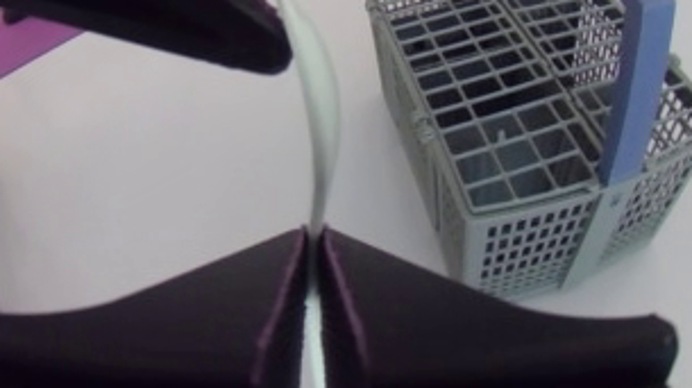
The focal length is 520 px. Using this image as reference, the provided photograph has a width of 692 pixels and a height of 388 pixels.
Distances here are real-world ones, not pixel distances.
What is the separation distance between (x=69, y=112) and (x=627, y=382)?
22.12 inches

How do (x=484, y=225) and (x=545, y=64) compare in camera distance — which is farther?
(x=545, y=64)

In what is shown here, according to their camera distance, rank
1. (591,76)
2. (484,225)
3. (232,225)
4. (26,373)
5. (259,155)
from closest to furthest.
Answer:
(26,373), (484,225), (591,76), (232,225), (259,155)

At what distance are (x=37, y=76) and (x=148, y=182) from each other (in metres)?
0.285

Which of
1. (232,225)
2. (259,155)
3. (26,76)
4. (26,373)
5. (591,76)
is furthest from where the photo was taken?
(26,76)

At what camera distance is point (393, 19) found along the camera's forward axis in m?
0.304

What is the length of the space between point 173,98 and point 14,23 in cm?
41.8

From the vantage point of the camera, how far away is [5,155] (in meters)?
0.470

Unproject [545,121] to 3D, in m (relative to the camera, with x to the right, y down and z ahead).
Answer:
(0.098, -0.033, 0.239)

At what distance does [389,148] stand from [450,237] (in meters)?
0.128

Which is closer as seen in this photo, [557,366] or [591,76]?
[557,366]

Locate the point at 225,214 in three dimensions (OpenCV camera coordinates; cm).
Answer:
(-9.1, 1.7, 38.5)

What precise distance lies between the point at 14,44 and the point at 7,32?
5.3 centimetres

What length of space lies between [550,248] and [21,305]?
39.0 cm

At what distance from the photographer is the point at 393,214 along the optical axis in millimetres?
361

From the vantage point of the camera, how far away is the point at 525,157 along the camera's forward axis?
0.231m

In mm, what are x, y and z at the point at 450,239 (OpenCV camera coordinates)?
(58, 26, 287)

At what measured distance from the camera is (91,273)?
37.0 centimetres

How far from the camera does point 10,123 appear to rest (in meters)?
0.501

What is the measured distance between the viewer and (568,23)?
0.886 feet

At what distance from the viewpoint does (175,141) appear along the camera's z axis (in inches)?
17.29

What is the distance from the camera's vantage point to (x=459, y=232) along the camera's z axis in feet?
0.840
